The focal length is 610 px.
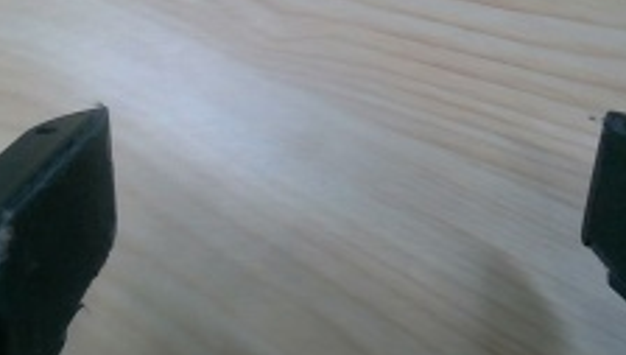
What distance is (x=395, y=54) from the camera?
0.489 feet

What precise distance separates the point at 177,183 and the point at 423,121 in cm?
5.7

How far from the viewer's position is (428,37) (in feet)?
0.495

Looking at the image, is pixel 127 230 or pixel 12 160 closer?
pixel 12 160

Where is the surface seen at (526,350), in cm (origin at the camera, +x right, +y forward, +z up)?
(4.0, 11.8, -3.2)

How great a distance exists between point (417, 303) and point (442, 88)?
2.03 inches

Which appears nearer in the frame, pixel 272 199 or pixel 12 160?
pixel 12 160

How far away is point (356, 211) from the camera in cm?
13.1

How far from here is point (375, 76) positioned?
146 millimetres

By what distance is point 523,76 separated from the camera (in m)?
0.145

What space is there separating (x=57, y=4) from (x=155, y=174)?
62 millimetres

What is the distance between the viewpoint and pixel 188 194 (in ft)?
0.439

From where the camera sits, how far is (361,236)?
129 mm

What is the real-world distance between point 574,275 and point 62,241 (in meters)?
0.096

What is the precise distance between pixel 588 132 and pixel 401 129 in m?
0.042

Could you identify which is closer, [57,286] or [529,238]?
[57,286]

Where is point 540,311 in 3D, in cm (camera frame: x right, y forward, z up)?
(4.3, 12.1, -2.5)

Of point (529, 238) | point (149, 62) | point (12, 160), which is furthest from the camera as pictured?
point (149, 62)

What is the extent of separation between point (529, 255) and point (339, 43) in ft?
0.218

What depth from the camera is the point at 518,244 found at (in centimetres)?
12.7

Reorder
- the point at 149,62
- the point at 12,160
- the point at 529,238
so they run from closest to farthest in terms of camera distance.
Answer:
the point at 12,160, the point at 529,238, the point at 149,62

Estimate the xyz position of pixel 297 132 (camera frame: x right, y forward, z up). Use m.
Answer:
(-0.004, 0.140, 0.011)

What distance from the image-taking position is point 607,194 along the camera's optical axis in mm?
92
